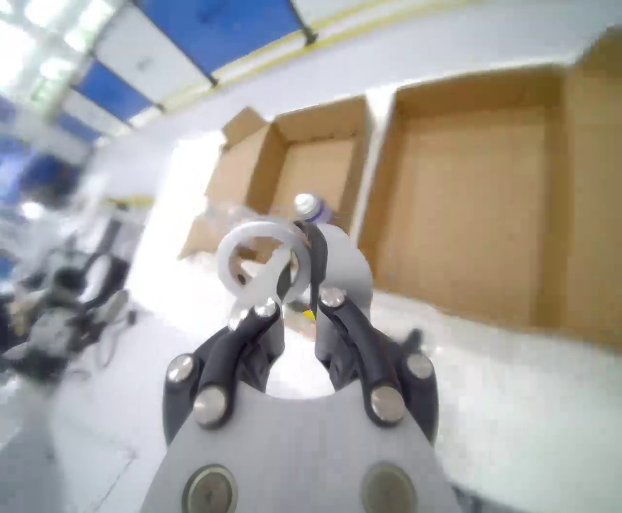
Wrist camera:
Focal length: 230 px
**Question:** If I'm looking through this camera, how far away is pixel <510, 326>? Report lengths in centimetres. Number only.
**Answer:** 20.9

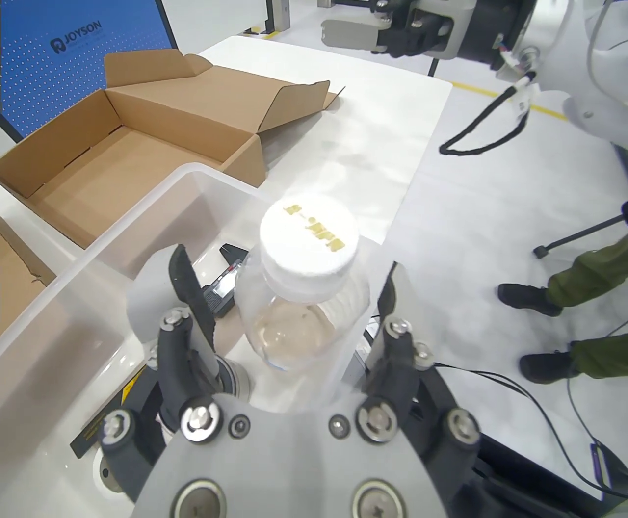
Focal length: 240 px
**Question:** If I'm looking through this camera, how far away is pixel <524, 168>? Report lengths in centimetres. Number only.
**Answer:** 144.9

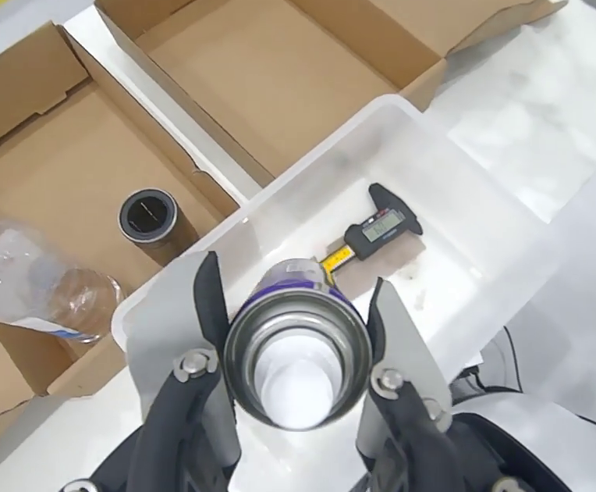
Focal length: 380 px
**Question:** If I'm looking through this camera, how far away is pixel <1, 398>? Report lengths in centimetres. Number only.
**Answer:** 27.5

